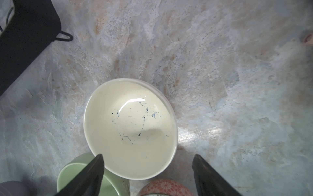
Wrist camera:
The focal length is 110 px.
Ignoring left-right and up-down, how far ahead of the fingers along the approach axis is the cream bowl at <130, 129> (mm)?
Answer: 75 mm
How far left or right of the fingertips is the cream bowl at <130, 129> (mm)?
Answer: Left by 33 mm
